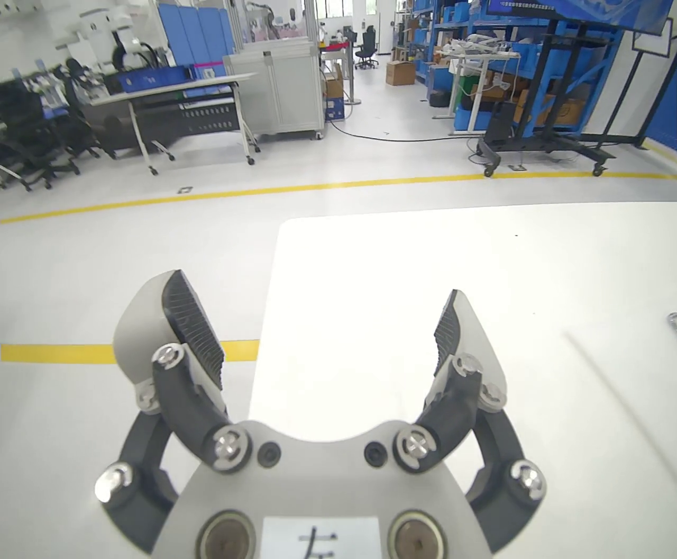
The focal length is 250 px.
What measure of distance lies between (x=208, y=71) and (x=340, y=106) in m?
1.635

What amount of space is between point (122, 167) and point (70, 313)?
224.9 centimetres

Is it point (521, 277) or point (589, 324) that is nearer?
point (589, 324)

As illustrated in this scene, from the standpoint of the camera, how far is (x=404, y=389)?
0.271 m

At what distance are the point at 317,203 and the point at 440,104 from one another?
3111mm

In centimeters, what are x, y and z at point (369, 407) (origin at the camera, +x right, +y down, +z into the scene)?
(4.2, 13.3, 26.0)

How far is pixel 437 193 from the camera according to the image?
192.5 cm

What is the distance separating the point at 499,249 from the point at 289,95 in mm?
2962

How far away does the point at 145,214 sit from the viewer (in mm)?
2010

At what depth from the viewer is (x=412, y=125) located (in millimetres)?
2982

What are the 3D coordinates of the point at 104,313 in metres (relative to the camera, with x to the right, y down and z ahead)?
(-1.236, 0.187, 1.338)

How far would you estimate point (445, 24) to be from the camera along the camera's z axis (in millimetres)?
3296

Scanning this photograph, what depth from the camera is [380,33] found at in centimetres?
559.1

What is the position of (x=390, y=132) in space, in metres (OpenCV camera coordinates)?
(0.709, -1.689, 2.863)

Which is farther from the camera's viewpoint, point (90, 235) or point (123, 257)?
point (90, 235)

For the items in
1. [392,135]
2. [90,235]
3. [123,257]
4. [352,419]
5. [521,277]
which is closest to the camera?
[352,419]

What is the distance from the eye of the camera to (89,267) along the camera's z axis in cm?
160.0

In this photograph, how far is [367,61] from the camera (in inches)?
226.09

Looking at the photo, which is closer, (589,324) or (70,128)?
(589,324)

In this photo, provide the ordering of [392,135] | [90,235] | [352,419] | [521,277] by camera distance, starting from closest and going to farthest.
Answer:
[352,419]
[521,277]
[90,235]
[392,135]

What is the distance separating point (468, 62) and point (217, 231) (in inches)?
125.68

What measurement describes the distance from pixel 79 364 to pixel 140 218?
127.5 cm

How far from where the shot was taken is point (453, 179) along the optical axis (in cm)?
205.9
